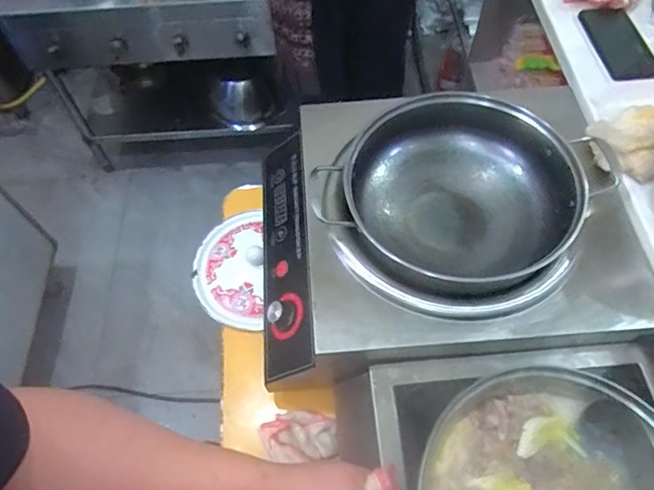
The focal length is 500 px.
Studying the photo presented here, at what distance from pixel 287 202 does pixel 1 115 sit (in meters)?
1.65

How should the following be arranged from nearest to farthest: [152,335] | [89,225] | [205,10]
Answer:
[205,10]
[152,335]
[89,225]

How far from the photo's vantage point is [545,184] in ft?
2.25

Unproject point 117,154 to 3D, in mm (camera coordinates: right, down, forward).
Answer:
(-742, -321, 1759)

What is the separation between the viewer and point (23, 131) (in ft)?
6.12

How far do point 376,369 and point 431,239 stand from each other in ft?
0.68

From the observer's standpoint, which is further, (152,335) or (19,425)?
(152,335)

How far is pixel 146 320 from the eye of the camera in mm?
1512

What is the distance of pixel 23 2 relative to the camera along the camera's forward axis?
47.07 inches

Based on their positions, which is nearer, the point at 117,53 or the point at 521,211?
the point at 521,211

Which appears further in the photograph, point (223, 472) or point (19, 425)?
point (223, 472)

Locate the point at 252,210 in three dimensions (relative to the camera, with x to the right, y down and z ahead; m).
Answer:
(-0.133, -0.062, 0.884)

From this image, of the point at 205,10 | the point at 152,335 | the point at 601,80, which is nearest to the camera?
the point at 601,80

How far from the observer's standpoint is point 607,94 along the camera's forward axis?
753 millimetres

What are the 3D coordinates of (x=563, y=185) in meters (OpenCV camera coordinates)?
(0.319, -0.081, 0.670)

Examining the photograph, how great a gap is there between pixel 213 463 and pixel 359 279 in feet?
0.96

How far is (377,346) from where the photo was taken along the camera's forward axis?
578mm

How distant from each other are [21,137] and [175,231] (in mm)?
763

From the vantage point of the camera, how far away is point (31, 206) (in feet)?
5.67

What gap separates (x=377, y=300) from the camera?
24.02 inches

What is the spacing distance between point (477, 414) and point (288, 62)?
994mm

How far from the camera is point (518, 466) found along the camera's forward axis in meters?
0.52

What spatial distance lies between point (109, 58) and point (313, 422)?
1.18m
